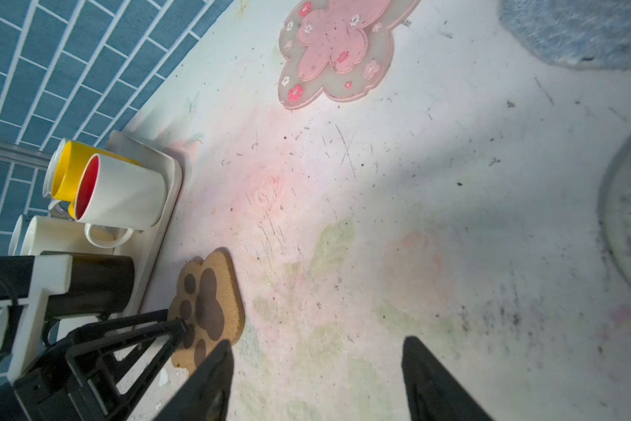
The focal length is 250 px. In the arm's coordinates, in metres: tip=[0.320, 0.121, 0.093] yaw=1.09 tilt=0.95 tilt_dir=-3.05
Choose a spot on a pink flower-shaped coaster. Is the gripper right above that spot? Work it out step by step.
Pink flower-shaped coaster: pixel (338, 35)
Spot straight below the gripper: (392, 323)
Offset right in the image ≈ -0.030 m
Offset up in the image ≈ 0.229 m
Image right, in the arm's axes = (cos(yaw), sin(yaw)) = (cos(1.09), sin(1.09)) = (0.462, 0.887)
Image up, in the arm's axes = (-sin(yaw), cos(yaw)) = (-0.887, 0.462)
Move = offset right · image right + offset up · image up = -0.030 · (0.462, 0.887) + 0.229 · (-0.887, 0.462) = (-0.217, 0.079) m
New position = tip + move = (0.320, 0.121) + (-0.217, 0.079) = (0.103, 0.200) m
Length of the move = √((-0.217)² + 0.079²) = 0.231 m
Lined up (within 0.02 m)? 0.231 ≥ 0.02, so no
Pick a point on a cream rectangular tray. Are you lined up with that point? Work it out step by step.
Cream rectangular tray: pixel (172, 189)
Spot straight below the gripper: (392, 323)
Offset right in the image ≈ -0.291 m
Offset up in the image ≈ 0.137 m
Image right, in the arm's axes = (cos(yaw), sin(yaw)) = (cos(1.09), sin(1.09)) = (0.462, 0.887)
Image up, in the arm's axes = (-sin(yaw), cos(yaw)) = (-0.887, 0.462)
Move = offset right · image right + offset up · image up = -0.291 · (0.462, 0.887) + 0.137 · (-0.887, 0.462) = (-0.256, -0.195) m
New position = tip + move = (0.320, 0.121) + (-0.256, -0.195) = (0.064, -0.074) m
Length of the move = √((-0.256)² + (-0.195)²) = 0.322 m
Lined up (within 0.02 m)? 0.322 ≥ 0.02, so no
